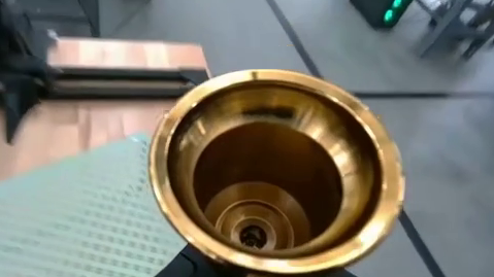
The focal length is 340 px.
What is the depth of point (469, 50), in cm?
306.4
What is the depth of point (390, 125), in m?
2.207
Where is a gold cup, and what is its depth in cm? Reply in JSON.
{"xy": [277, 180], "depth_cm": 9.8}
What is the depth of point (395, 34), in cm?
302.0
